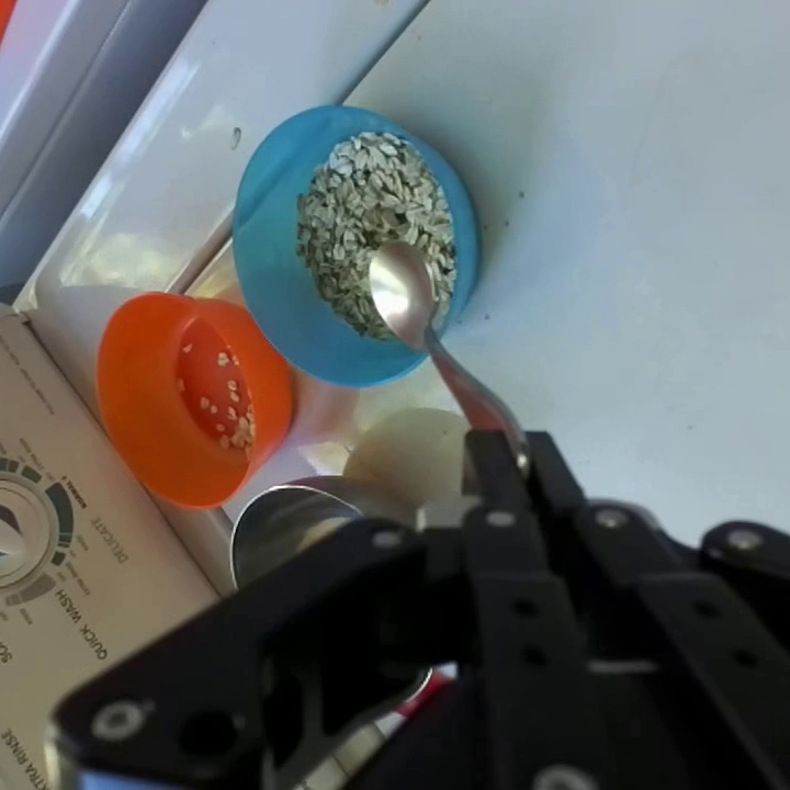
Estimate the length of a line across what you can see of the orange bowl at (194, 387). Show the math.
True size ~ 11.7 cm
Edge pixels: (124, 304), (250, 473)
Apparent size = sqrt((250 - 124)**2 + (473 - 304)**2) = 211 px
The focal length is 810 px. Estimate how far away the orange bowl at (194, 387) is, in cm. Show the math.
Distance from the camera = focal length * true size / apparent size = 810 * 11.7 / 211 = 44.9 cm
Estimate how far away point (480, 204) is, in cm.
35.8
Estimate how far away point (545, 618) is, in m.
0.10
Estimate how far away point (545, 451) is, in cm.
15.5
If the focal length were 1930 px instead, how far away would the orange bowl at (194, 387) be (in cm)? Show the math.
Distance from the camera = focal length * true size / apparent size = 1930 * 11.7 / 211 = 107.0 cm
